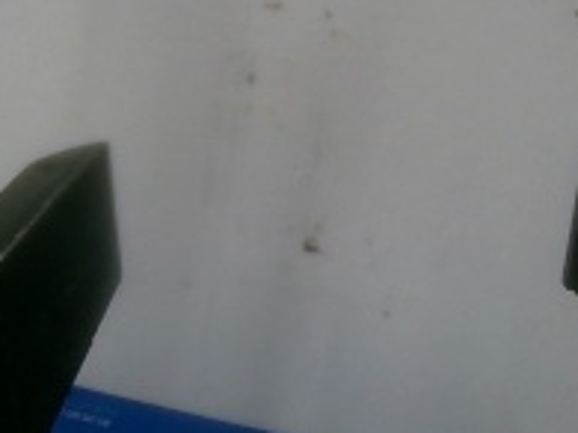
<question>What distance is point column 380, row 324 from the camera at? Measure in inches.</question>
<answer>10.9</answer>
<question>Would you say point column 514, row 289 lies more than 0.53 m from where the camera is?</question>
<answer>no</answer>
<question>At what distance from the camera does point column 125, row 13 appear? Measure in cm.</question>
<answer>26.9</answer>
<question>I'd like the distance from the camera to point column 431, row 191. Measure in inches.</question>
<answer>10.5</answer>
